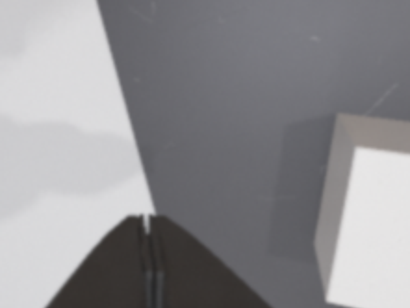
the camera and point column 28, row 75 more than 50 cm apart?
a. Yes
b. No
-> b. No
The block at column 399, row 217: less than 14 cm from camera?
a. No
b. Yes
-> a. No
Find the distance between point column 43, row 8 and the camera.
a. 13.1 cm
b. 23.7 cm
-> b. 23.7 cm
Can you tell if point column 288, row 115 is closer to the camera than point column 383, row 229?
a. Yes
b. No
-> b. No
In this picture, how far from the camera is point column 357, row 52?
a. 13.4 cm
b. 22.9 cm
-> b. 22.9 cm
